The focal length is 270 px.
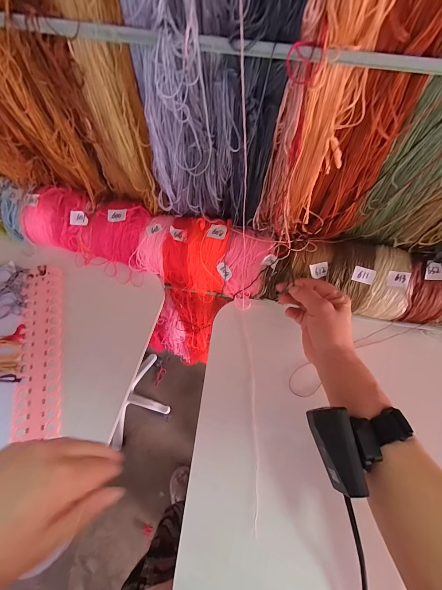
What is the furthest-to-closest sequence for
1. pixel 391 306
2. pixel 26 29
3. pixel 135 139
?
pixel 391 306 > pixel 135 139 > pixel 26 29

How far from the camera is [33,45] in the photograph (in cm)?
23.6

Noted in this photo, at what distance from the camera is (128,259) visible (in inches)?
15.50

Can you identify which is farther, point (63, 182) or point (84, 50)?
point (63, 182)

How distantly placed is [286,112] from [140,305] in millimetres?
287

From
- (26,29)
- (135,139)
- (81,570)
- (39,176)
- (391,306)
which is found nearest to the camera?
(26,29)

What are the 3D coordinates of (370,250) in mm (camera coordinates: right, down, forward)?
(190, -55, 351)

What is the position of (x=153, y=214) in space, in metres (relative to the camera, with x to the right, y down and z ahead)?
(-0.098, -0.114, 0.389)

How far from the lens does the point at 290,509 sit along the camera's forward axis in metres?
0.299

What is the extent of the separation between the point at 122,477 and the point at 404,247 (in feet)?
4.236

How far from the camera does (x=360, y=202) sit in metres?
0.311

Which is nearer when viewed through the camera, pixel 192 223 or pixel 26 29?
pixel 26 29

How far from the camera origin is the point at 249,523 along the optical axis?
11.45 inches

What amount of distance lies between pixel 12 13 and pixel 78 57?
52 millimetres

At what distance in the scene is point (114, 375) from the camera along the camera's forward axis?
0.347 meters

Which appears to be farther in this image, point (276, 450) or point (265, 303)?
point (265, 303)

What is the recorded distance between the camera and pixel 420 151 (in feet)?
0.827

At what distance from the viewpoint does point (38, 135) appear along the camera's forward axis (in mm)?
312

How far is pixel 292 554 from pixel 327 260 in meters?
0.334

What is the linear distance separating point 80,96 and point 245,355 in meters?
0.344

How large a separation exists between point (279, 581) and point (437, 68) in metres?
0.471

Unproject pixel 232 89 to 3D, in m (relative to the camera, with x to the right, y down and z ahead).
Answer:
(0.009, -0.173, 0.237)

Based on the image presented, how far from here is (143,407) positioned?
1130mm
